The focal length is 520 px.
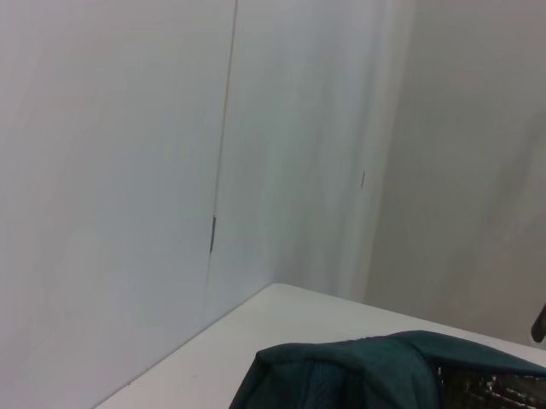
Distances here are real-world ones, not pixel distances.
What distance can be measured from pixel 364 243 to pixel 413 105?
1.384 feet

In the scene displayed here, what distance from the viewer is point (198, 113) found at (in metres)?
0.503

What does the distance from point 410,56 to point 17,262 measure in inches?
53.22

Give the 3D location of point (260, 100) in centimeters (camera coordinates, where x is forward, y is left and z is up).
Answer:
(62.8, 0.8, 12.8)

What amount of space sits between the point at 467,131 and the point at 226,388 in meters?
1.182

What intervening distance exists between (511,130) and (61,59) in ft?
4.395

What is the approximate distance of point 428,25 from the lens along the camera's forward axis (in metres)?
1.449

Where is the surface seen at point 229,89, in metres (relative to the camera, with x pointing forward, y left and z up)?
(0.551, 0.041, 0.125)

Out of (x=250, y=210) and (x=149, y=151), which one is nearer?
(x=149, y=151)

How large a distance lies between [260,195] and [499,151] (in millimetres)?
992

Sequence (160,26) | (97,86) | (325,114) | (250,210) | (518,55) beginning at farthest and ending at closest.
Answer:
1. (518,55)
2. (325,114)
3. (250,210)
4. (160,26)
5. (97,86)

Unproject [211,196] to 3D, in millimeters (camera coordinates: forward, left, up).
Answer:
(562, 61, 11)

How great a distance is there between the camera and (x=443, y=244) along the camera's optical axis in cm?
151.7

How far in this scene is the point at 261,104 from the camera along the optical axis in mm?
630

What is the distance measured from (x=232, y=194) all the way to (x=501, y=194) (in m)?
1.081

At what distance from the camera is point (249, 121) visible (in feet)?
2.000

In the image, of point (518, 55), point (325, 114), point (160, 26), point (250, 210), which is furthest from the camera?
point (518, 55)

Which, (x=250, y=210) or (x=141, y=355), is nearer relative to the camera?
(x=141, y=355)

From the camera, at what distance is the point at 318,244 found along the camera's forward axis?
1.004 metres

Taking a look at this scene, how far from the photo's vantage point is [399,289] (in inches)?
62.28

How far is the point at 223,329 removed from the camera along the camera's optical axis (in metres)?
0.631

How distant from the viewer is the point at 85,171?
0.379 meters

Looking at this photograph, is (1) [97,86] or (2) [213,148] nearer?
(1) [97,86]
